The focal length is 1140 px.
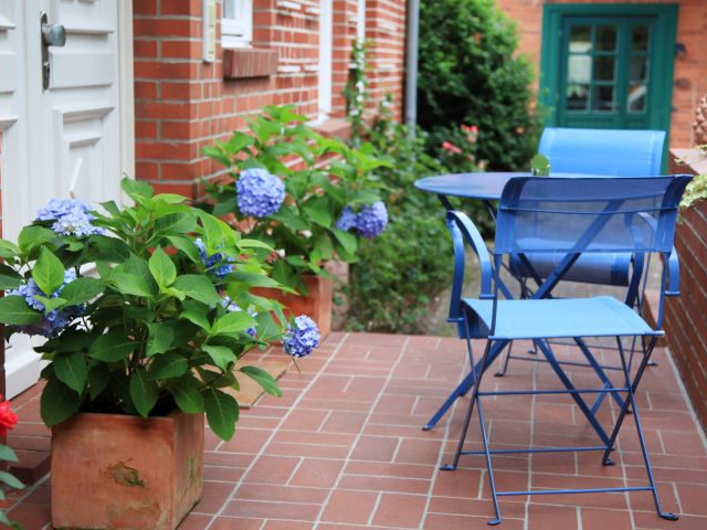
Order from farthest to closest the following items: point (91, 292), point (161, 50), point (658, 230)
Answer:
point (161, 50) > point (658, 230) > point (91, 292)

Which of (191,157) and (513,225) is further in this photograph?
(191,157)

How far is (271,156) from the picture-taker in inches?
200

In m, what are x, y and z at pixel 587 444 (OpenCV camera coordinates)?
(0.80, 0.61, 3.88)

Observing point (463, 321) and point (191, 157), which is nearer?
point (463, 321)

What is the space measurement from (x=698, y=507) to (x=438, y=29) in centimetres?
946

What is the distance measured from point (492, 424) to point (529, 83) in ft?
28.8

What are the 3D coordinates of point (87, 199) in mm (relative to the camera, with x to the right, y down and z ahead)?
(-1063, -263, 4532)

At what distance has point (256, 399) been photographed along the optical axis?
4300mm

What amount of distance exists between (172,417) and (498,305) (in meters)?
1.16

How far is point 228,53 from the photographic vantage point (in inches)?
208

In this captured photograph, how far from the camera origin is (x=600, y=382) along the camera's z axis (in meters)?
4.66

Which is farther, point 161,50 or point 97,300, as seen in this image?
point 161,50

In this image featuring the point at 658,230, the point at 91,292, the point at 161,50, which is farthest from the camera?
the point at 161,50

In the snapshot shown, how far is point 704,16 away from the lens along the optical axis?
14339mm

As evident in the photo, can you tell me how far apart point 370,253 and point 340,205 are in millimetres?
1930

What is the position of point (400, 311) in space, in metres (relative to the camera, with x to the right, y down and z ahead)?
(0.30, 0.30, 7.20)

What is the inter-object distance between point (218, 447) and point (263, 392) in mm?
652

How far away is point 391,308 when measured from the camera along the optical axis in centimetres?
712

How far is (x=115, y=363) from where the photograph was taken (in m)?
3.07

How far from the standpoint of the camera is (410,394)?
446cm

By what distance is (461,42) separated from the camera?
1218 cm

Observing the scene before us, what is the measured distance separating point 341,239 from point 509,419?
1.32 meters
